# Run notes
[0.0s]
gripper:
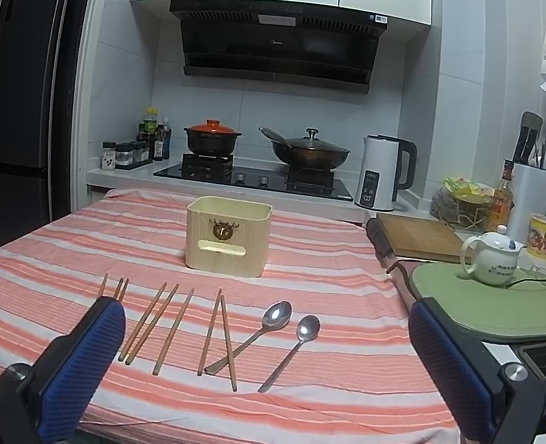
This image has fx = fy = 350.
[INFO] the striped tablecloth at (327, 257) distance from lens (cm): 83
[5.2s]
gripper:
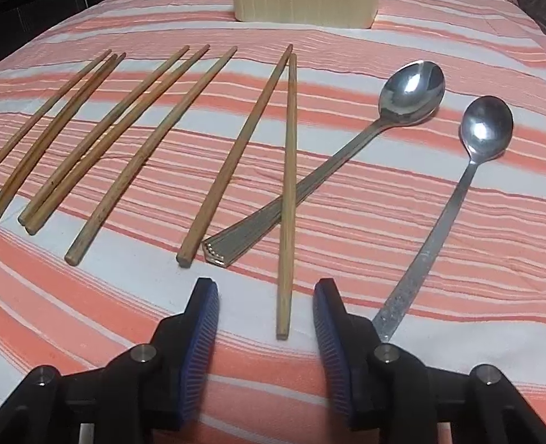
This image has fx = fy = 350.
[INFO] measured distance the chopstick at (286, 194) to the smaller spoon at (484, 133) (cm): 13
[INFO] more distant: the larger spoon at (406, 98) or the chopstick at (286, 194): larger spoon
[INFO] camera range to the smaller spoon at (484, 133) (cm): 17
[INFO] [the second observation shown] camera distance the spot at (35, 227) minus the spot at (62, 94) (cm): -11
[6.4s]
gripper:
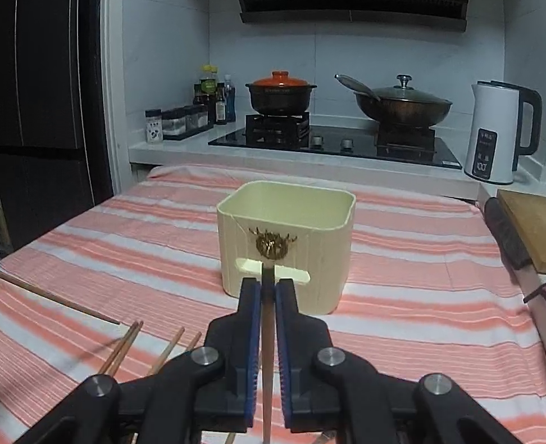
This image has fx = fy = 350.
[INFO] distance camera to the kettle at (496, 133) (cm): 67
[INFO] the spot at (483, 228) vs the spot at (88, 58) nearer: spot at (483, 228)
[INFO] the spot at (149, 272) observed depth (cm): 50
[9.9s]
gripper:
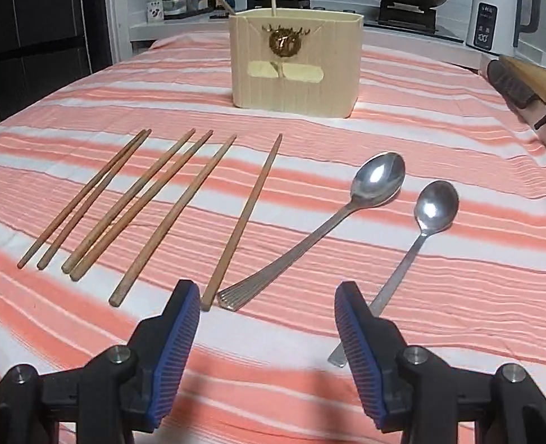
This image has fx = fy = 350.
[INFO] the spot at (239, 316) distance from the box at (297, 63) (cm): 31
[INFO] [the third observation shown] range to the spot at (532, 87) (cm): 79
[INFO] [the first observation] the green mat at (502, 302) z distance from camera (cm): 49
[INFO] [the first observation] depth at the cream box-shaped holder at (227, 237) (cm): 66
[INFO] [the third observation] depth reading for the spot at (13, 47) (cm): 99
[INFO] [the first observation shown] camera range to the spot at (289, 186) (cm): 132
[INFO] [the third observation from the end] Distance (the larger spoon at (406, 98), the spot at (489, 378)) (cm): 18
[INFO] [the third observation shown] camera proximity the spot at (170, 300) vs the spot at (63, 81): spot at (170, 300)
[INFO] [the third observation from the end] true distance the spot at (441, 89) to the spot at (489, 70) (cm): 12
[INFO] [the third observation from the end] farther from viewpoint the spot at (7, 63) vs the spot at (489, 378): spot at (7, 63)
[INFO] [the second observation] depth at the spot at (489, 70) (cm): 25
